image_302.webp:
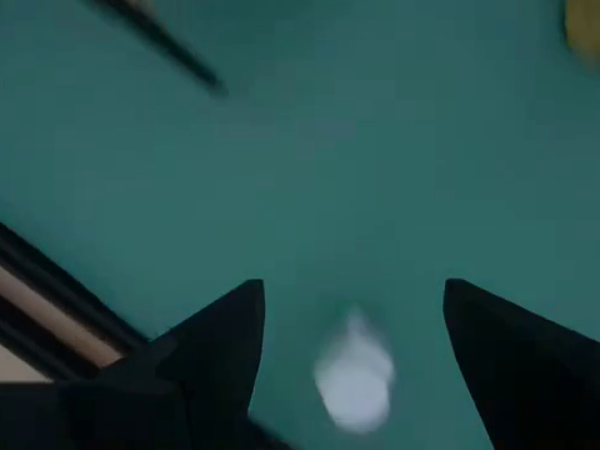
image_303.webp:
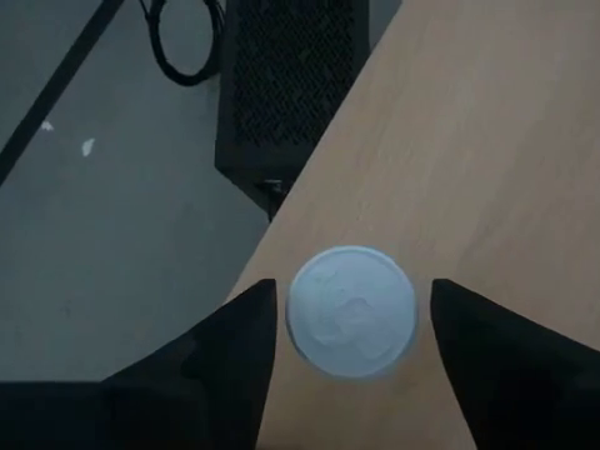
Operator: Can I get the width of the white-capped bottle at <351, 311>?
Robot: 3.3 cm.
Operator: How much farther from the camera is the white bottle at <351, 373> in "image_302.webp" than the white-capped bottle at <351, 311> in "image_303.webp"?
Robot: 23.0 cm.
